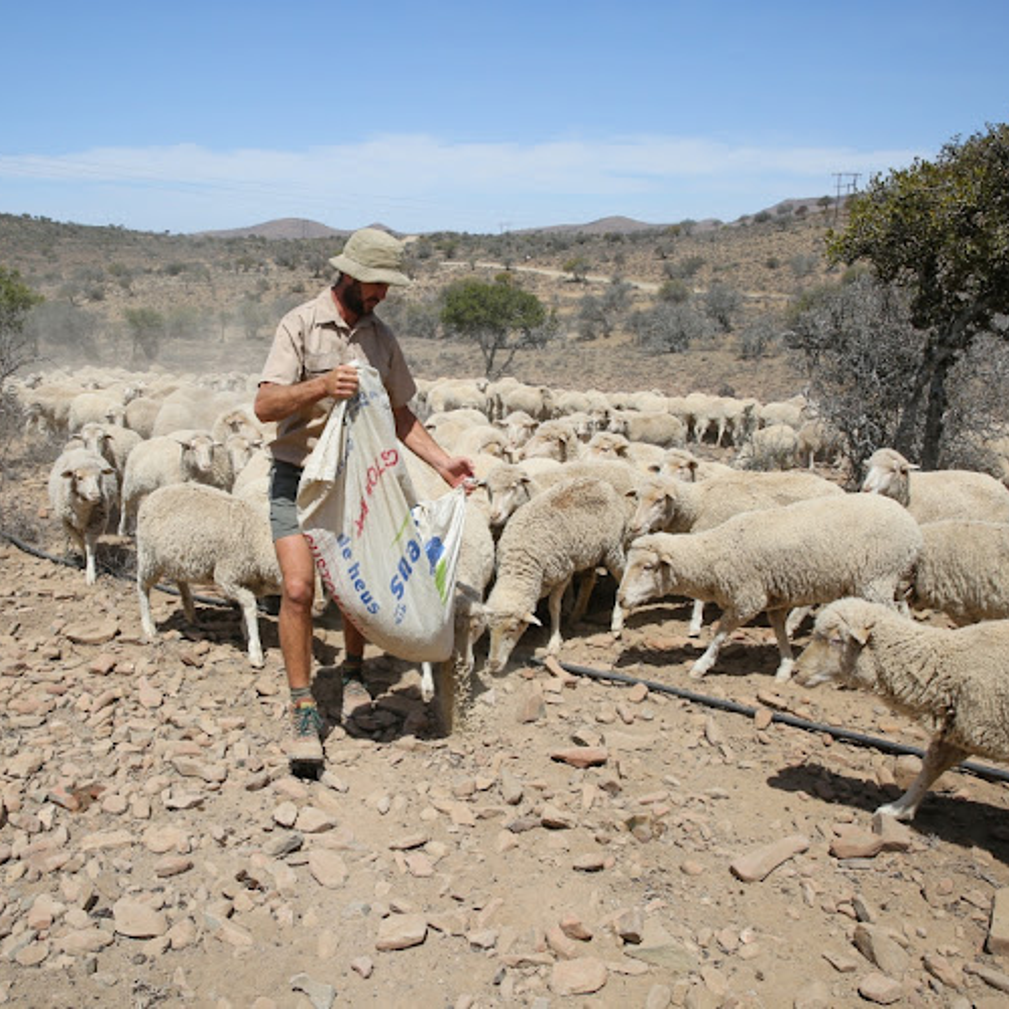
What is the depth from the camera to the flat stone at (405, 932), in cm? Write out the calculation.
Opposite edges: (376, 932), (427, 932)
Actual span across the line of sight: about 20.4 cm
Apparent span = 427 - 376 = 51 px
Focal length: about 820 px
Distance = focal length * actual span / apparent span = 820 * 20.4 / 51 = 328.0 cm
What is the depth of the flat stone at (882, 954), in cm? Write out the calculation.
Opposite edges: (855, 926), (909, 970)
Actual span across the line of sight: about 27.2 cm
Apparent span = sqrt((909 - 855)^2 + (970 - 926)^2) = 70 px
Distance = focal length * actual span / apparent span = 820 * 27.2 / 70 = 318.6 cm
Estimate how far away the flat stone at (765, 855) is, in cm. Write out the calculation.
Opposite edges: (734, 877), (809, 839)
Actual span across the line of sight: about 37.7 cm
Apparent span = sqrt((809 - 734)^2 + (877 - 839)^2) = 84 px
Distance = focal length * actual span / apparent span = 820 * 37.7 / 84 = 368.0 cm
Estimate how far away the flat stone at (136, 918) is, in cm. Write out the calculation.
Opposite edges: (113, 920), (167, 920)
Actual span across the line of sight: about 21.8 cm
Apparent span = 167 - 113 = 54 px
Distance = focal length * actual span / apparent span = 820 * 21.8 / 54 = 331.0 cm
